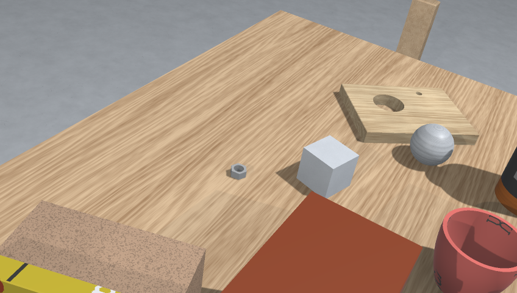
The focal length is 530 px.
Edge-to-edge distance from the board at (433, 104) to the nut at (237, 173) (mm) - 134 mm
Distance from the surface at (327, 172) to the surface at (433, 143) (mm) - 117 mm
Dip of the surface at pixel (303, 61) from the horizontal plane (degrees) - 0 degrees
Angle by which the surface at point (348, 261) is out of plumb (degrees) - 90 degrees
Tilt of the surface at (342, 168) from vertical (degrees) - 1 degree
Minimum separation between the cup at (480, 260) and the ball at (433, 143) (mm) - 100 mm
